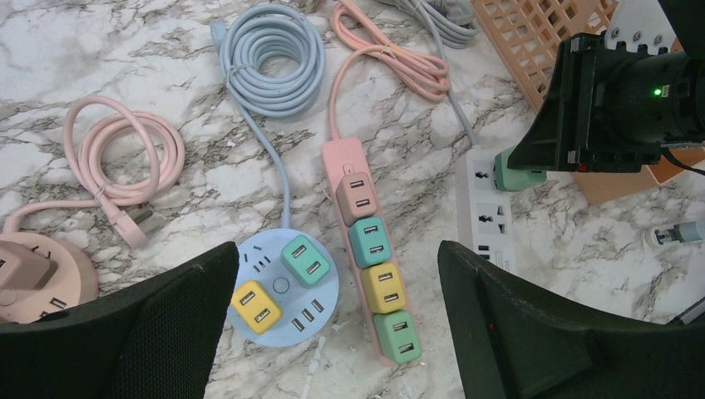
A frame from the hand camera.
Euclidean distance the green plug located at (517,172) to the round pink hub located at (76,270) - 41 centimetres
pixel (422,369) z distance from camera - 36 centimetres
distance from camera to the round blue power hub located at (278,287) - 33 centimetres
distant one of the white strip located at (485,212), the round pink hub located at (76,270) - The white strip
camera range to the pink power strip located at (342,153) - 38 centimetres
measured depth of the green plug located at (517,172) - 35 centimetres
